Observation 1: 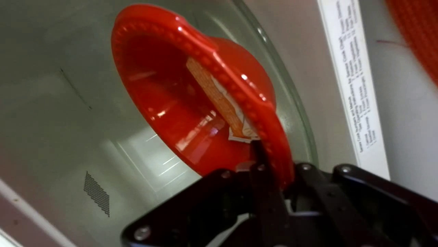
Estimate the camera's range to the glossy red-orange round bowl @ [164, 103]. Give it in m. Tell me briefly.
I'd estimate 0.218 metres.
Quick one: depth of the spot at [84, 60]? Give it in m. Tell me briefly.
0.486 metres from the camera.
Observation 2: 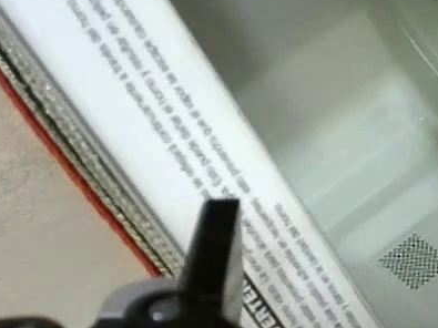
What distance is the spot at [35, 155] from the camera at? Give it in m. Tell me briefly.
Roughly 0.720 metres.
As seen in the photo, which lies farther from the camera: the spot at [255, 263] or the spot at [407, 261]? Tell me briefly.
That's the spot at [407, 261].
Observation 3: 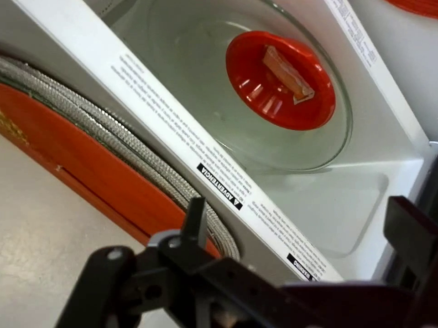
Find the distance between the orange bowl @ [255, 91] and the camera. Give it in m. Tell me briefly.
It's about 0.456 metres away.
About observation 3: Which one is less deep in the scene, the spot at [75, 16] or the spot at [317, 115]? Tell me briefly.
The spot at [75, 16] is closer to the camera.
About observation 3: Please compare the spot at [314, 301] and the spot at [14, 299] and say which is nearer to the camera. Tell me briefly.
The spot at [314, 301] is nearer the lens.
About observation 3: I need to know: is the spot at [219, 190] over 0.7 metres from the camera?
No.
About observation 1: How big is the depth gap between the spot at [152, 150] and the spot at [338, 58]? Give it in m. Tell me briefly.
0.432 metres, approximately.
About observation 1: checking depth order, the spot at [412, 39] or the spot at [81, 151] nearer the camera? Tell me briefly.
Going with the spot at [412, 39].
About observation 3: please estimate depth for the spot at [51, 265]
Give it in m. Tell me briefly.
0.669 metres, roughly.
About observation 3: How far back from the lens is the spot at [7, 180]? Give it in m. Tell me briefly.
Its depth is about 0.630 metres.
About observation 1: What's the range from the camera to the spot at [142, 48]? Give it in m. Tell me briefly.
Close to 0.171 metres.
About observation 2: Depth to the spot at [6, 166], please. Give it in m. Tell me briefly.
Close to 0.717 metres.
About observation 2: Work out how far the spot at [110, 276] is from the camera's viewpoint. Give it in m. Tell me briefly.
About 0.774 metres from the camera.
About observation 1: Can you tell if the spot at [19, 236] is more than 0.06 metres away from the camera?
Yes.
